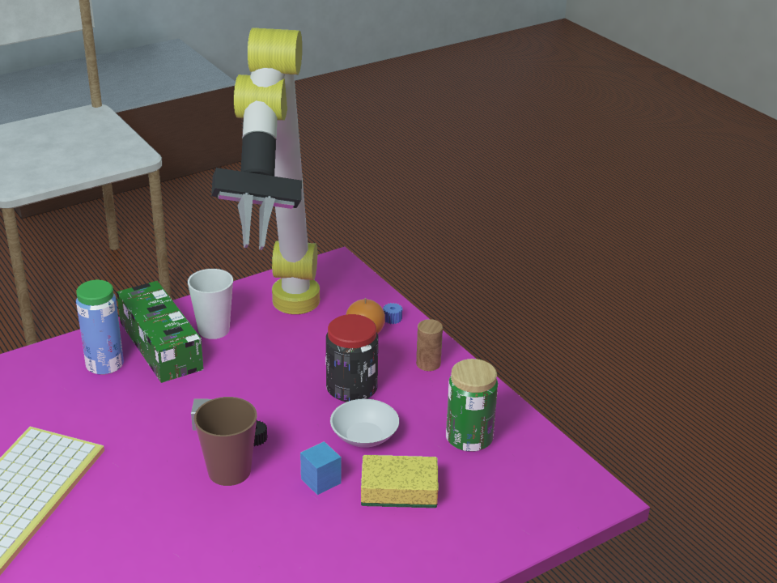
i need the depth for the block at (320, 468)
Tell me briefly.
Somewhere near 1.72 m.
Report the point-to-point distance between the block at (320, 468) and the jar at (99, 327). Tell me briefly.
Approximately 0.46 m.
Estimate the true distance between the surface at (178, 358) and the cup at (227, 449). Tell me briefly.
Roughly 0.29 m.
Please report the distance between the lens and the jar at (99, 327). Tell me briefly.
1.92 m.
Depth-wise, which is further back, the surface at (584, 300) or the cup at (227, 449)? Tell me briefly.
The surface at (584, 300).
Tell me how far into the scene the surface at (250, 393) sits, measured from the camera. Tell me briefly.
I'd say 1.94 m.
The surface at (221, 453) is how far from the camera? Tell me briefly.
The depth is 1.71 m.
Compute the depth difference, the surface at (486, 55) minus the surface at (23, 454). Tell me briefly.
The gap is 3.09 m.
